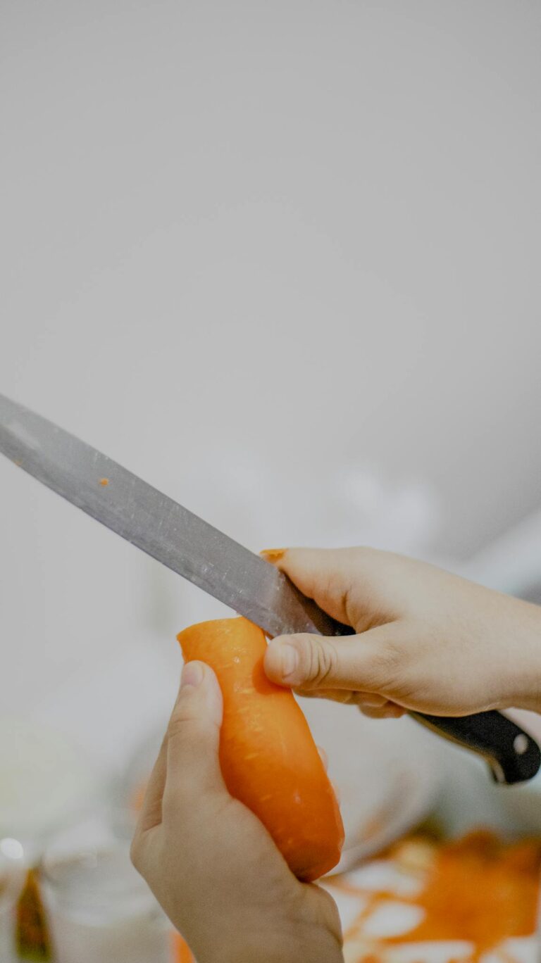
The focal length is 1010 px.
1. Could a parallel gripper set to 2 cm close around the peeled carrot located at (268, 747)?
No.
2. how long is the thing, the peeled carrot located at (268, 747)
12.0 cm.
